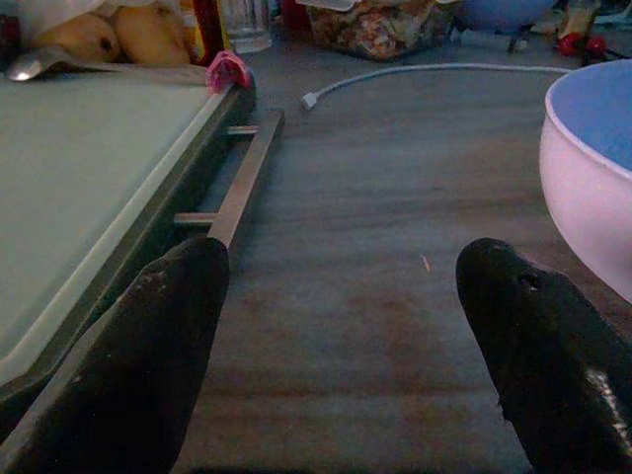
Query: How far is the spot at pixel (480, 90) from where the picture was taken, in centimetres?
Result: 33.6 centimetres
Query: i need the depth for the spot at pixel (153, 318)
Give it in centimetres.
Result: 6.4 centimetres
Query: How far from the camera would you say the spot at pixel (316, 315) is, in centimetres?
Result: 14.0 centimetres
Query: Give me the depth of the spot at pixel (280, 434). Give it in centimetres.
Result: 10.6 centimetres
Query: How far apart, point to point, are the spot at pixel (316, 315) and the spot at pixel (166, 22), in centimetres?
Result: 34.4 centimetres
